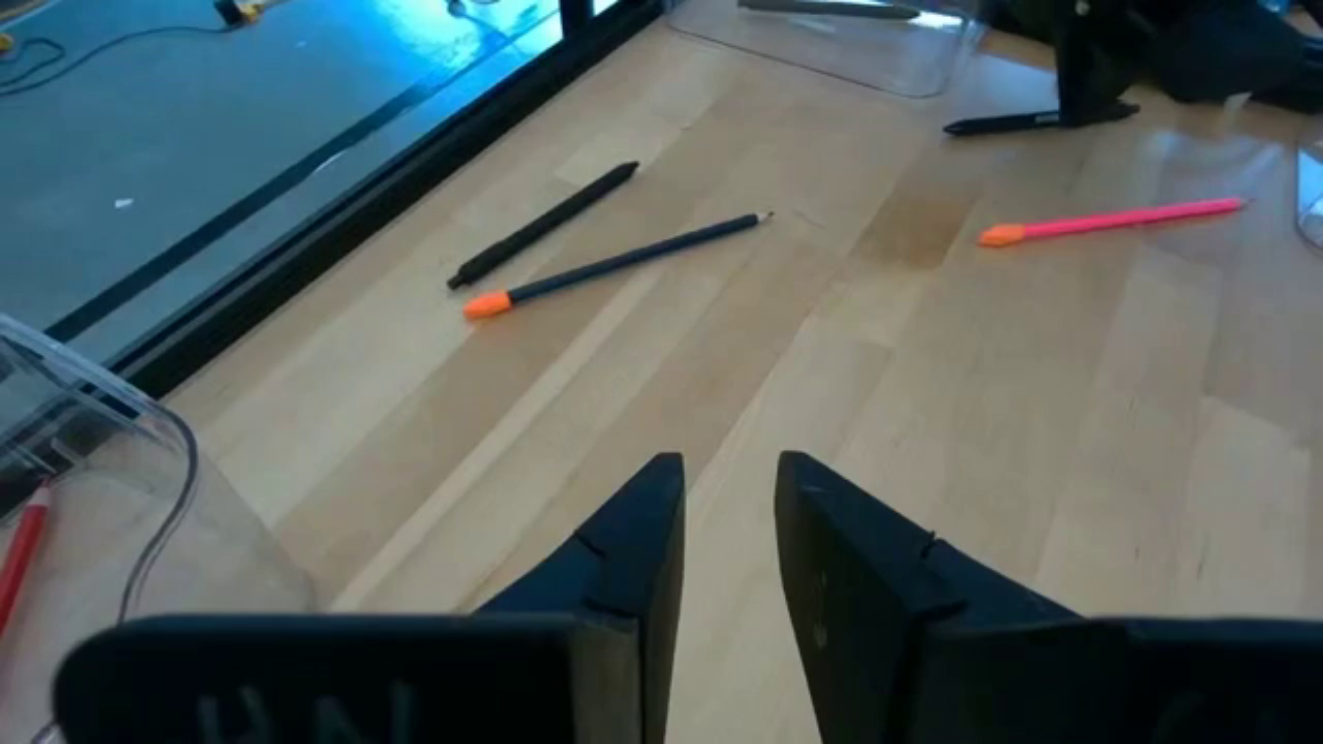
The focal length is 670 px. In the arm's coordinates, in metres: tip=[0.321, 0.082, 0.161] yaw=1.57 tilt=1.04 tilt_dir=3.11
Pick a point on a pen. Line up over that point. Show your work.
Pen: pixel (542, 224)
Spot straight below the gripper: (673, 729)
Offset right in the image ≈ -0.077 m
Offset up in the image ≈ 0.263 m
Image right, in the arm's axes = (cos(yaw), sin(yaw)) = (cos(1.57), sin(1.57)) = (0.001, 1.000)
Image up, in the arm's axes = (-sin(yaw), cos(yaw)) = (-1.000, 0.001)
Move = offset right × image right + offset up × image up = -0.077 × (0.001, 1.000) + 0.263 × (-1.000, 0.001) = (-0.263, -0.077) m
Target = tip + move = (0.321, 0.082) + (-0.263, -0.077) = (0.058, 0.005) m
Length of the move = √((-0.263)² + (-0.077)²) = 0.274 m
Already lined up (within 0.02 m)? 0.274 ≥ 0.02, so no
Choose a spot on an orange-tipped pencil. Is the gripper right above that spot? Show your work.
Orange-tipped pencil: pixel (619, 263)
Spot straight below the gripper: (673, 729)
Offset right in the image ≈ -0.031 m
Offset up in the image ≈ 0.233 m
Image right, in the arm's axes = (cos(yaw), sin(yaw)) = (cos(1.57), sin(1.57)) = (0.001, 1.000)
Image up, in the arm's axes = (-sin(yaw), cos(yaw)) = (-1.000, 0.001)
Move = offset right × image right + offset up × image up = -0.031 × (0.001, 1.000) + 0.233 × (-1.000, 0.001) = (-0.233, -0.031) m
Target = tip + move = (0.321, 0.082) + (-0.233, -0.031) = (0.088, 0.051) m
Length of the move = √((-0.233)² + (-0.031)²) = 0.235 m
Lined up (within 0.02 m)? 0.235 ≥ 0.02, so no
